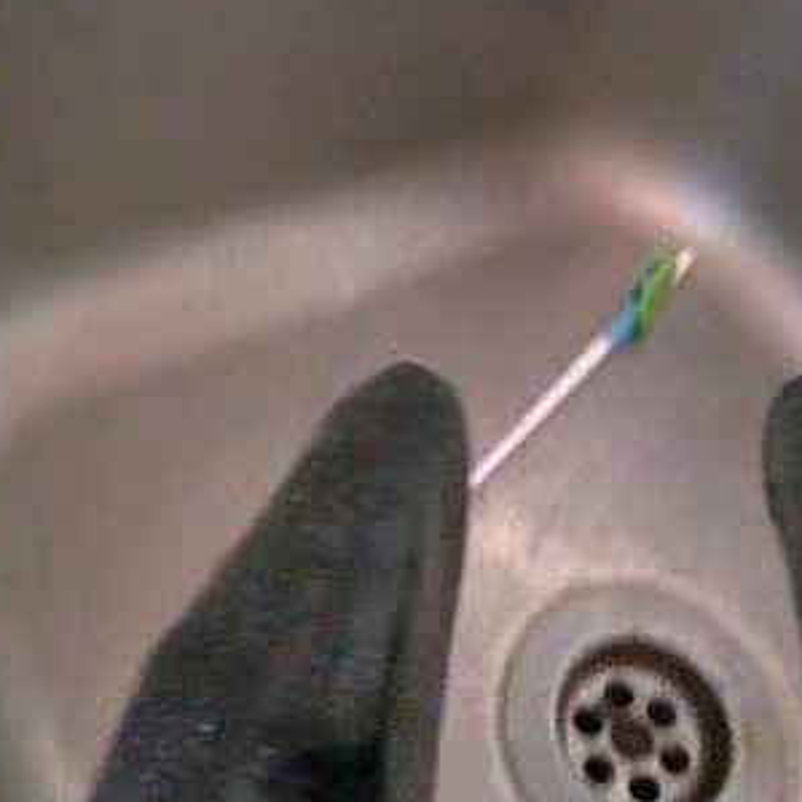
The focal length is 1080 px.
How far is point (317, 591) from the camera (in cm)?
6.4
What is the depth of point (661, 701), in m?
0.302
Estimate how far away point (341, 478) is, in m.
0.074
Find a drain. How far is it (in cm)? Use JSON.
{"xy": [642, 717], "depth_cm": 29.8}
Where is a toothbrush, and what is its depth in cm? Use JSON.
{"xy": [661, 274], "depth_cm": 38.3}
